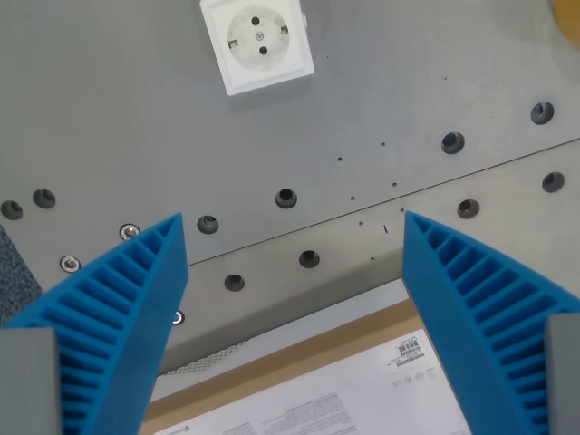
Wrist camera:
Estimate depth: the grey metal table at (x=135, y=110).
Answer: Approx. 16.6 in.
